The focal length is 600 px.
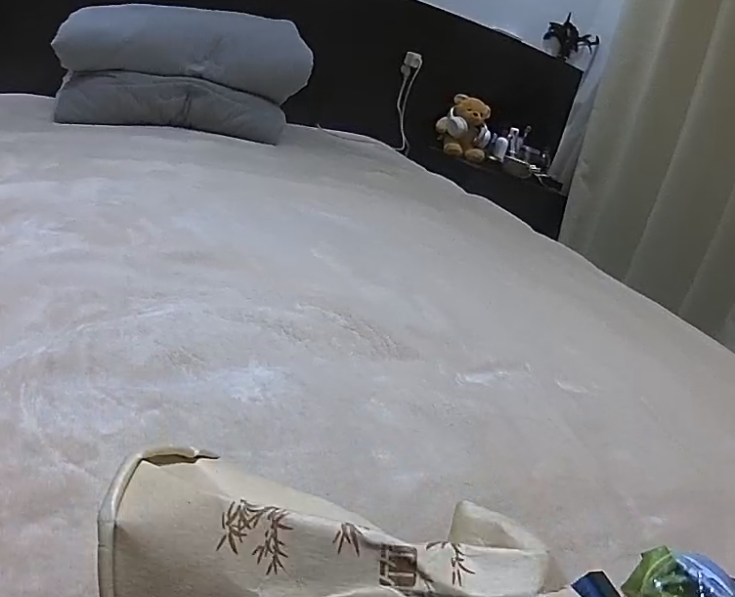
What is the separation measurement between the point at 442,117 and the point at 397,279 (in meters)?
1.801

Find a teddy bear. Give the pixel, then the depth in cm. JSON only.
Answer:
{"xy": [468, 125], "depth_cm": 223.0}

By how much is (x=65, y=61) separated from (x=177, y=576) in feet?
5.308

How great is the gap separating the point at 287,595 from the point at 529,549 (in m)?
0.041

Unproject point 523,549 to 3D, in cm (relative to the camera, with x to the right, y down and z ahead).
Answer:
(2.6, 4.1, 9.1)

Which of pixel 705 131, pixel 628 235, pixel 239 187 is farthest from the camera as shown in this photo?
pixel 628 235

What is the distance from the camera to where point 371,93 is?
215.8 centimetres

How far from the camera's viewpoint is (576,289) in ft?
2.823

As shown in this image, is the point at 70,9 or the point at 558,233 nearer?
the point at 70,9

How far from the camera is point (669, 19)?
1.804 meters

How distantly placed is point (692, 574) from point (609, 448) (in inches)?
11.05

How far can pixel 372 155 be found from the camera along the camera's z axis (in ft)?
5.605

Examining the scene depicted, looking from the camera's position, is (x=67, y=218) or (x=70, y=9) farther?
(x=70, y=9)

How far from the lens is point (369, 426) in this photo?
0.361 m

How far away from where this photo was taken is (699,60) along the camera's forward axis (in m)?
1.783

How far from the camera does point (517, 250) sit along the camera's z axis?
997 millimetres

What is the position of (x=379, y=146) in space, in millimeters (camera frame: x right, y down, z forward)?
(41, -526, 2028)

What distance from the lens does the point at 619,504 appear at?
36.8cm
